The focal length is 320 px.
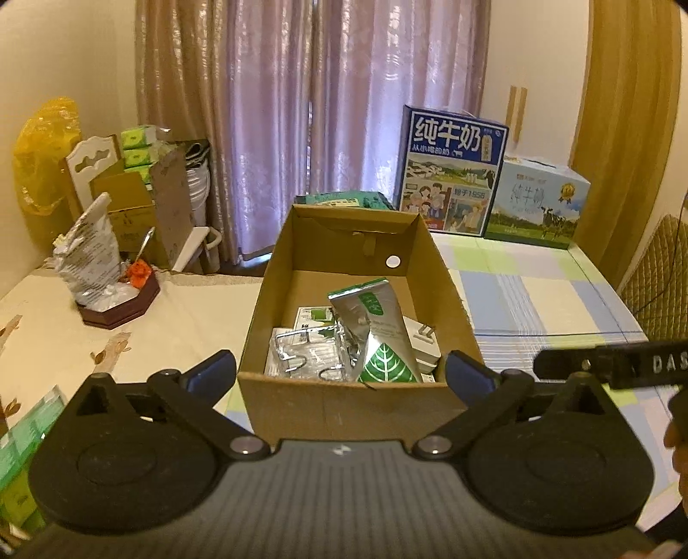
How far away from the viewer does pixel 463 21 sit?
45.13 inches

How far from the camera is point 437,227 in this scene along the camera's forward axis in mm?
725

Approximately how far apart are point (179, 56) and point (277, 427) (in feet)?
6.32

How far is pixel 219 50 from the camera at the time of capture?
4.091 feet

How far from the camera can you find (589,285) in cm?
59.5

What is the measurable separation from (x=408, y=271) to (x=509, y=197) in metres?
0.34

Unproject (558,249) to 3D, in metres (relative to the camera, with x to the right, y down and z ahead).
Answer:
(0.578, -0.066, 0.722)

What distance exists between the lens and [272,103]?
4.747ft

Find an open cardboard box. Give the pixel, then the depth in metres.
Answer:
(356, 403), 0.251 metres

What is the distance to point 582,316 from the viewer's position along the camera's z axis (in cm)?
51.1

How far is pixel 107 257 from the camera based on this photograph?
86.6 centimetres

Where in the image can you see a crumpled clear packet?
(305, 352)

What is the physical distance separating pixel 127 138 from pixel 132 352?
98.2cm

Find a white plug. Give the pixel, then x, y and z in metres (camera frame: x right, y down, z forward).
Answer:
(423, 345), at (0.094, 0.083, 0.363)

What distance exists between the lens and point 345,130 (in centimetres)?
148.8

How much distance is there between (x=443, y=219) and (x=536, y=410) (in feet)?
2.23

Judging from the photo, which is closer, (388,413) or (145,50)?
(388,413)

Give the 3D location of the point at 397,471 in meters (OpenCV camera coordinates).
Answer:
(0.010, 0.037, 0.052)

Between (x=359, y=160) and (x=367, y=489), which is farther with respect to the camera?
(x=359, y=160)
